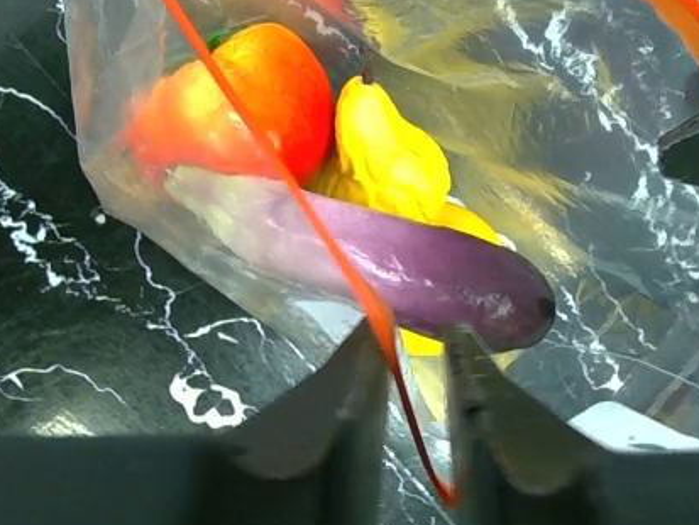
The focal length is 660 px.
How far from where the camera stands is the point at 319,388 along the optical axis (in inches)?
3.83

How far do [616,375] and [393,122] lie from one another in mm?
259

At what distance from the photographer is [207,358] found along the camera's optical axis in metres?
0.37

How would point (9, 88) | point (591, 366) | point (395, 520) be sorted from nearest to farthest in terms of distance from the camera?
point (9, 88) → point (395, 520) → point (591, 366)

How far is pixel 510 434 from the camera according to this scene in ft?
0.26

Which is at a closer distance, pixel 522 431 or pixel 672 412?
pixel 522 431

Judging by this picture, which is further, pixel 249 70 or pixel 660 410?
pixel 660 410

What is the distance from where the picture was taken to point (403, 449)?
1.283 feet

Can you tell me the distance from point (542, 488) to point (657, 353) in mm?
438

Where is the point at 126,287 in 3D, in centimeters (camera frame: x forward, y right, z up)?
(35.7, -11.4, -1.2)

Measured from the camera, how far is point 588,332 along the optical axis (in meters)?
0.42

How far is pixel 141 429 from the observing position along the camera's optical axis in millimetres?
360

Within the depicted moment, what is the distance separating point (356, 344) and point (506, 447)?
48 mm

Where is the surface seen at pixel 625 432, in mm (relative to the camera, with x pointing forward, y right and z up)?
(421, 182, -113)

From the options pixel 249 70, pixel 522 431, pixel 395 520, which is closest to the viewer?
pixel 522 431

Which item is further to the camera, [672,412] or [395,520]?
[672,412]

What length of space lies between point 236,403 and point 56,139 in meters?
0.17

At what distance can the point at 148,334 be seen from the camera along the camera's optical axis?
360 mm

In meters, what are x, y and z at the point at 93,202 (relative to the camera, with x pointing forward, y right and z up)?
(0.353, -0.130, 0.031)

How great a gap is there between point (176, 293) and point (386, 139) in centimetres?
15.8

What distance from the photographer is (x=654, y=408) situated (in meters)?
0.43

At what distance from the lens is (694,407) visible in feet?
1.42
